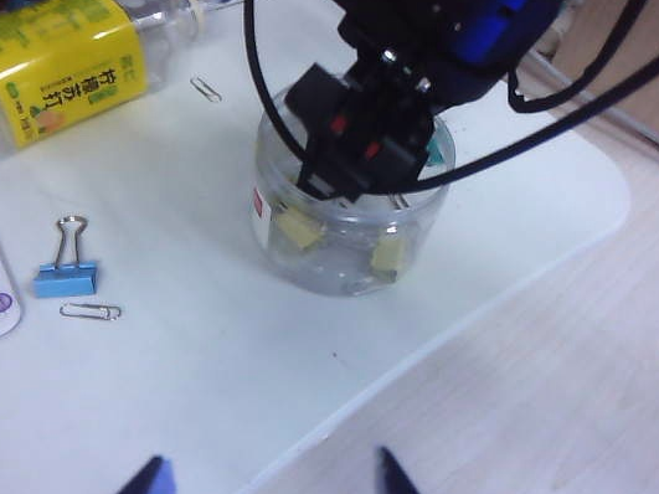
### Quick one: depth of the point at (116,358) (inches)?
around 10.2 inches

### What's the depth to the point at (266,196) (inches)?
around 10.5 inches

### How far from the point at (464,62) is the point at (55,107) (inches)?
around 9.0 inches

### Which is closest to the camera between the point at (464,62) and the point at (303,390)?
the point at (464,62)

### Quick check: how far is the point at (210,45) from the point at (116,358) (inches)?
around 9.6 inches

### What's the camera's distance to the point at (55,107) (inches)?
around 12.2 inches

